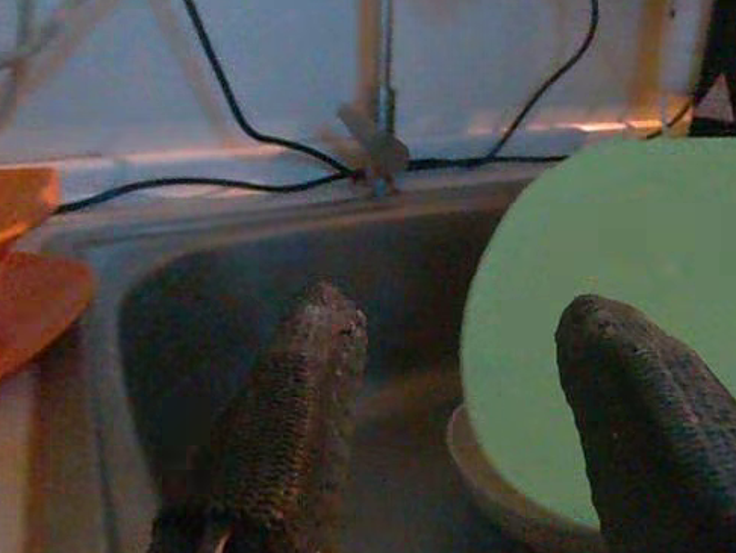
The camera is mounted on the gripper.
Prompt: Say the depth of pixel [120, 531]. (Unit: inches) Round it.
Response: 8 inches

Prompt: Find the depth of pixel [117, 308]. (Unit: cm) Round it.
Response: 35 centimeters

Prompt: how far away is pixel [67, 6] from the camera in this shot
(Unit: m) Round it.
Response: 0.43 meters

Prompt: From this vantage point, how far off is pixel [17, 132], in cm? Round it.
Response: 45 centimeters

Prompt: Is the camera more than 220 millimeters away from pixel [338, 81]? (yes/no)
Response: yes

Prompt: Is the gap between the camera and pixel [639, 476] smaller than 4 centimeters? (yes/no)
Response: no

